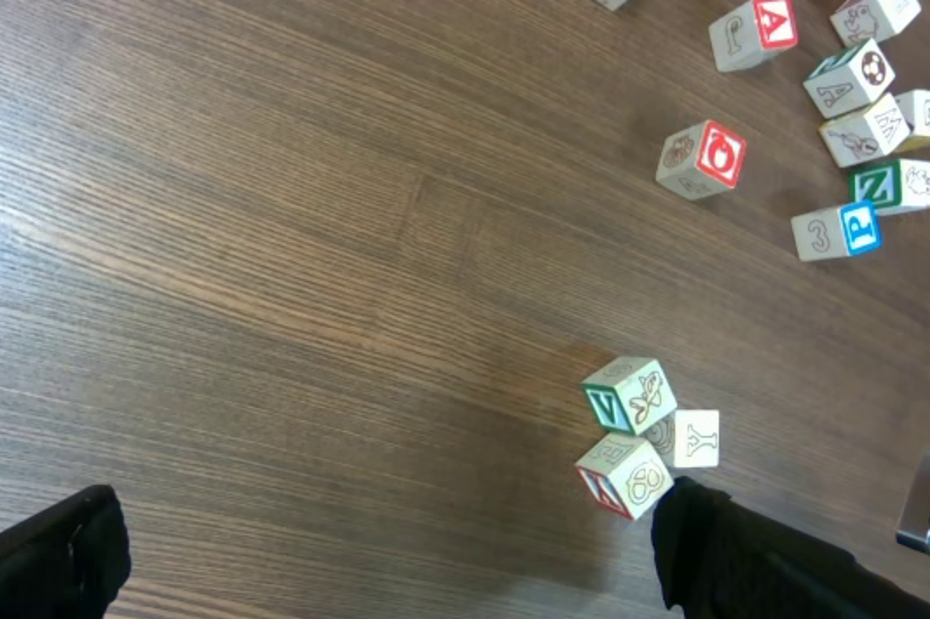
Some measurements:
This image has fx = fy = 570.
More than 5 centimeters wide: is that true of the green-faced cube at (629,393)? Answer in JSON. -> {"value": false}
